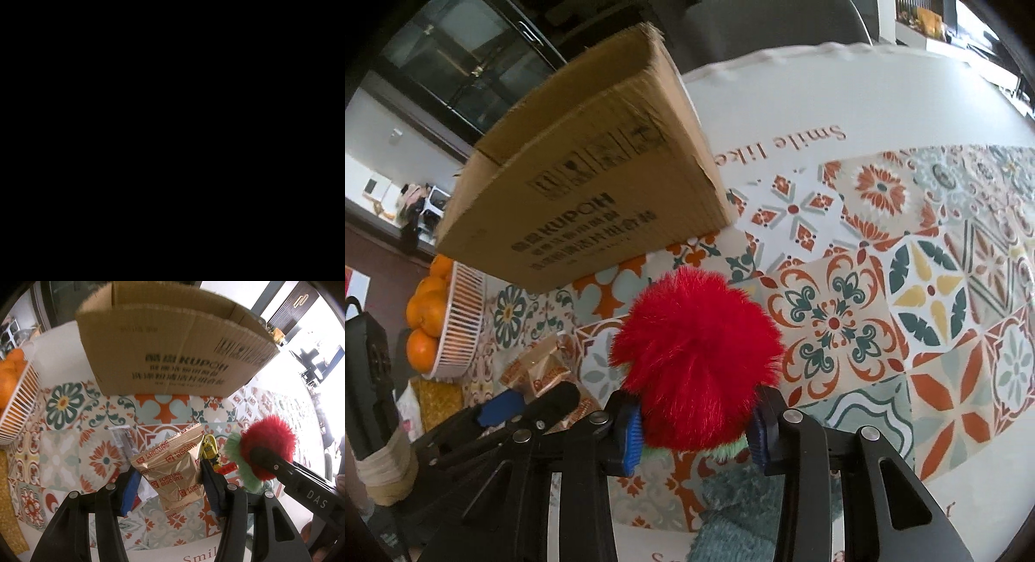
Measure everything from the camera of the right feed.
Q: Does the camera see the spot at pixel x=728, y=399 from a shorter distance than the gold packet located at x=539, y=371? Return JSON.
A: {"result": true}
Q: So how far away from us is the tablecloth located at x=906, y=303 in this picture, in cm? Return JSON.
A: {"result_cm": 15.2}
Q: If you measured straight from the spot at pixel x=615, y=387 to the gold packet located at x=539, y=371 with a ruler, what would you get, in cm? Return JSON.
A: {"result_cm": 8.6}
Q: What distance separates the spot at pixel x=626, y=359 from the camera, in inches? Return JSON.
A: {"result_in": 3.6}
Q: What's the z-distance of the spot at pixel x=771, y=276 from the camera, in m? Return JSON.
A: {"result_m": 0.195}
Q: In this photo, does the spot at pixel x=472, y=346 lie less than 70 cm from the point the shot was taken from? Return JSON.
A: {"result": true}
